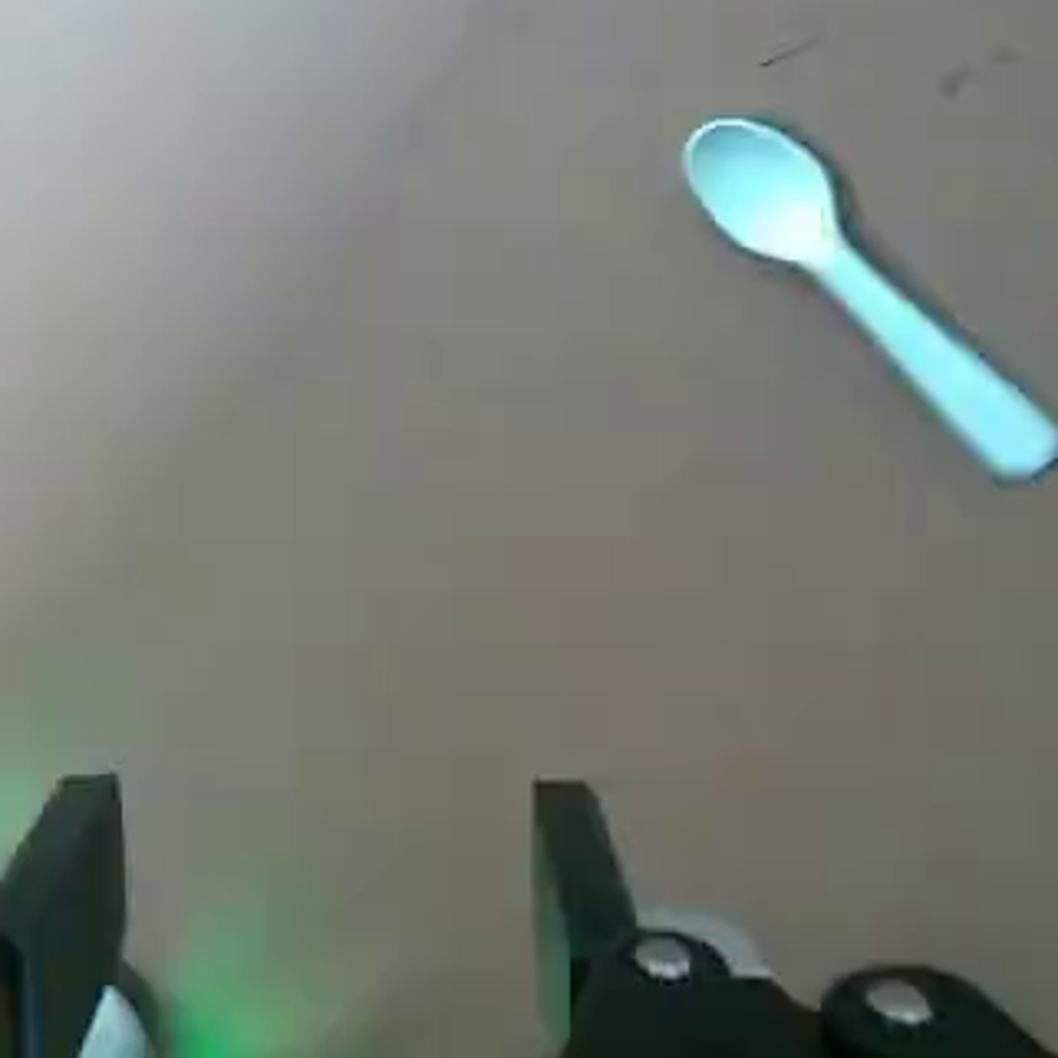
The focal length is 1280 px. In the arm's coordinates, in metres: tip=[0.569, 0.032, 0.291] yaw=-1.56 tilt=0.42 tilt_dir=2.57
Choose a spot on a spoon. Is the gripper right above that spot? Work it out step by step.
Spoon: pixel (763, 182)
Spot straight below the gripper: (590, 165)
Gap right in the image ≈ 0.053 m
Gap up in the image ≈ -0.002 m
Image right, in the arm's axes = (cos(yaw), sin(yaw)) = (cos(-1.56), sin(-1.56)) = (0.011, -1.000)
Image up, in the arm's axes = (-sin(yaw), cos(yaw)) = (1.000, 0.011)
Move = gap right × image right + gap up × image up = 0.053 × (0.011, -1.000) + (-0.002) × (1.000, 0.011) = (-0.001, -0.053) m
Target = tip + move = (0.569, 0.032) + (-0.001, -0.053) = (0.568, -0.021) m
Length of the move = √((-0.001)² + (-0.053)²) = 0.053 m
Lined up (within 0.02 m)? 0.053 ≥ 0.02, so no
